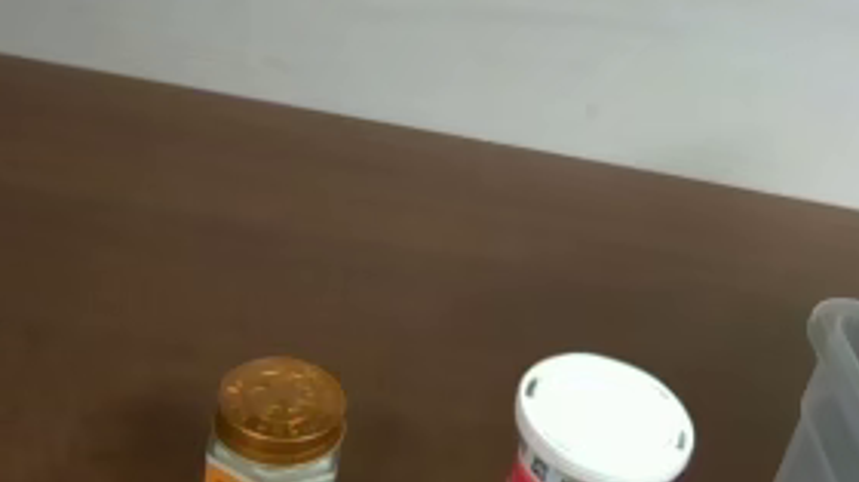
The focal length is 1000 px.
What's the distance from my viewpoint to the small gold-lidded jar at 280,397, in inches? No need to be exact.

That's 12 in.

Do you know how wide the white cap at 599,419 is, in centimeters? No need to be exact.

Looks like 3 cm.

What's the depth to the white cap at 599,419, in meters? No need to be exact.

That's 0.18 m.

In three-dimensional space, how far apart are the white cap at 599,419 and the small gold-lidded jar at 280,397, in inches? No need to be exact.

Around 6 in.

